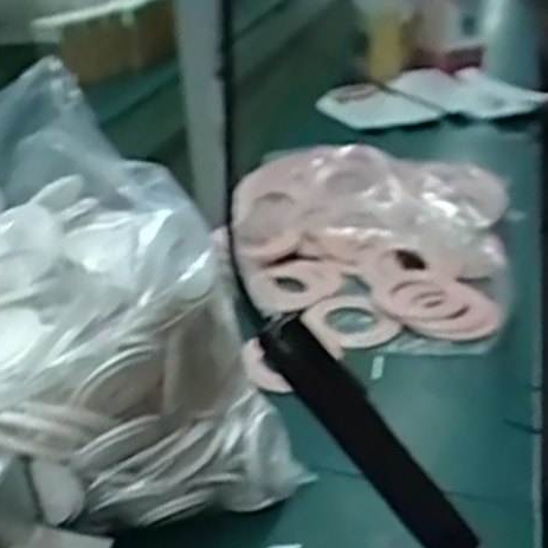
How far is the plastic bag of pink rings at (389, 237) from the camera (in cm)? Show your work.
Edge pixels: (236, 246), (505, 247)
True size ≈ 33.5 cm
Apparent size = √((505 − 236)² + (247 − 246)²) = 269 px
Focal length ≈ 800 px
Distance from the camera = focal length × true size / apparent size = 800 × 33.5 / 269 = 99.6 cm
